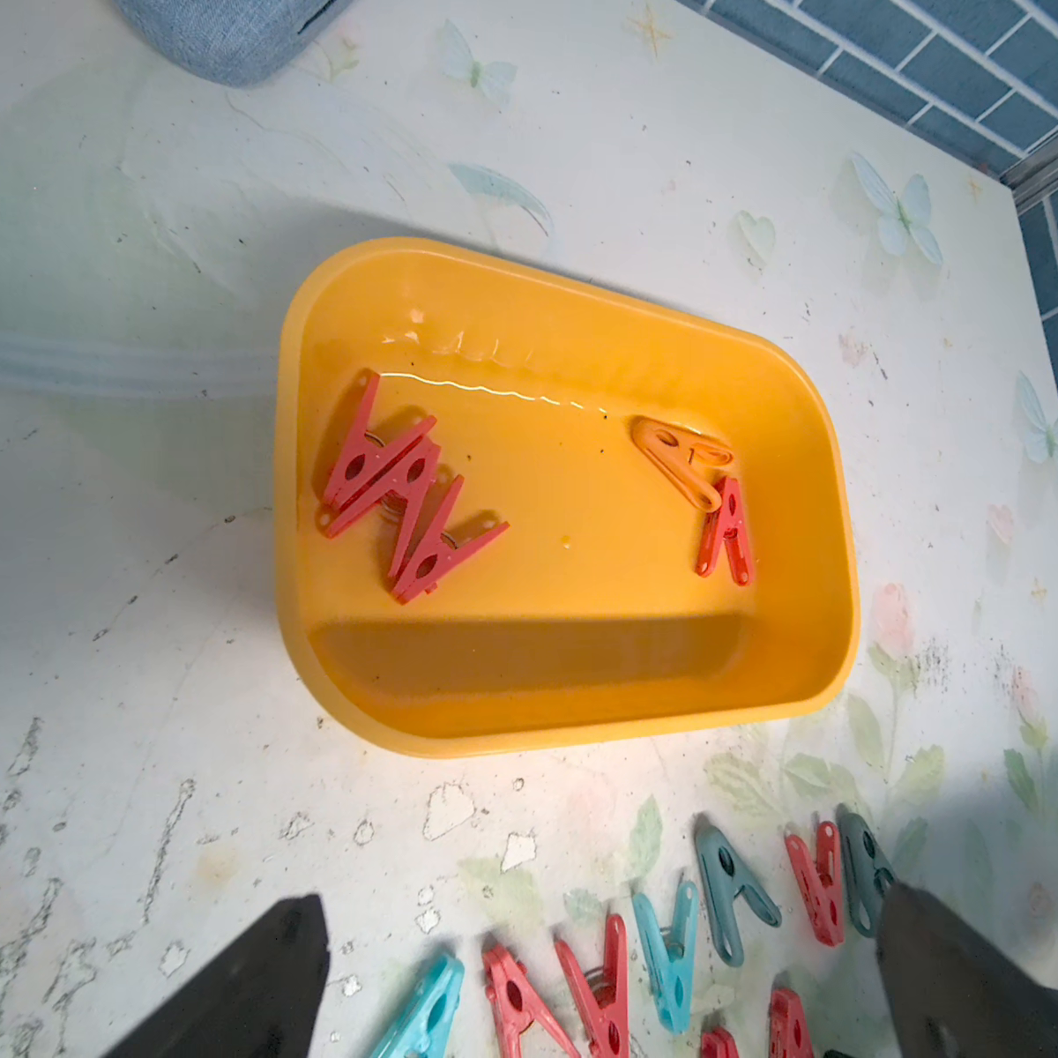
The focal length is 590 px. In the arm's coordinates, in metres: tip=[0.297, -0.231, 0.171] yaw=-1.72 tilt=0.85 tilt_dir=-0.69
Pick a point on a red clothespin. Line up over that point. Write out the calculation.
Red clothespin: pixel (816, 872)
Where the gripper would land: (393, 790)
Gap right in the image ~ 0.217 m
Gap up in the image ~ -0.049 m
Image right, in the arm's axes = (cos(yaw), sin(yaw)) = (cos(-1.72), sin(-1.72)) = (-0.149, -0.989)
Image up, in the arm's axes = (-sin(yaw), cos(yaw)) = (0.989, -0.149)
Move = gap right * image right + gap up * image up = 0.217 * (-0.149, -0.989) + (-0.049) * (0.989, -0.149) = (-0.081, -0.207) m
Goal = tip + move = (0.297, -0.231) + (-0.081, -0.207) = (0.216, -0.438) m
Distance to move = sqrt((-0.081)**2 + (-0.207)**2) = 0.222 m
Lined up already (within 0.02 m)? 0.222 >= 0.02, so no
